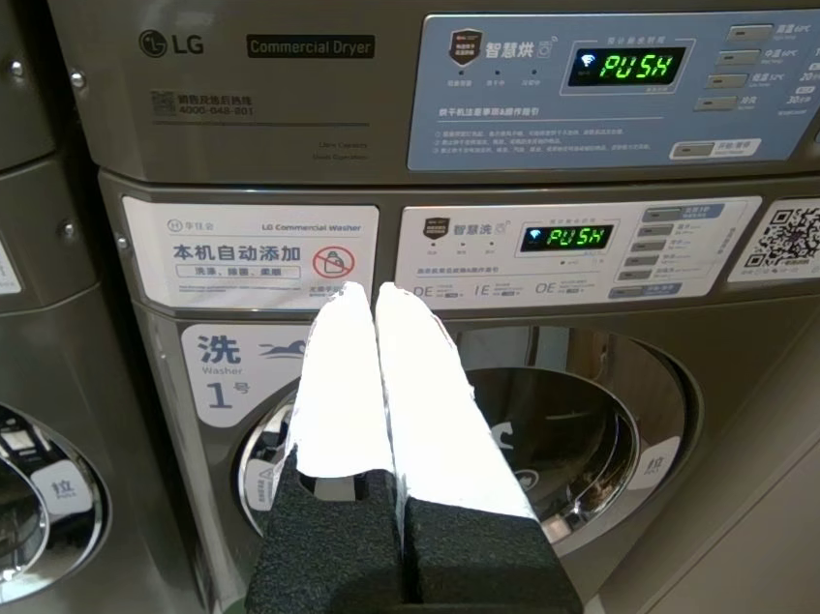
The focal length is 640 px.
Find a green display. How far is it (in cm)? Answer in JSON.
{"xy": [609, 65], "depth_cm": 39.8}
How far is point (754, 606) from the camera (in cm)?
117.0
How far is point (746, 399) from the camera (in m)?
0.711
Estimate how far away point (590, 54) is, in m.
0.391
